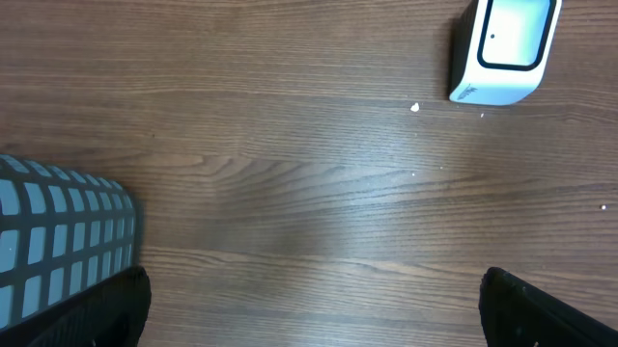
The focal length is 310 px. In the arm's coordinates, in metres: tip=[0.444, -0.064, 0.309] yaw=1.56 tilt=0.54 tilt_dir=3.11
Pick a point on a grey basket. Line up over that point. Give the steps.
Grey basket: pixel (70, 212)
Going straight down, the gripper lands at: (306, 221)
Gap right in the image ≈ -0.195 m
Gap up in the image ≈ 0.014 m
Image right, in the arm's axes = (cos(yaw), sin(yaw)) = (cos(1.56), sin(1.56)) = (0.011, 1.000)
Image up, in the arm's axes = (-sin(yaw), cos(yaw)) = (-1.000, 0.011)
Move = gap right · image right + gap up · image up = -0.195 · (0.011, 1.000) + 0.014 · (-1.000, 0.011) = (-0.016, -0.195) m
Goal = tip + move = (0.444, -0.064) + (-0.016, -0.195) = (0.428, -0.259) m
Length of the move = √((-0.016)² + (-0.195)²) = 0.196 m
Lined up before the move (within 0.02 m)? 0.196 ≥ 0.02, so no
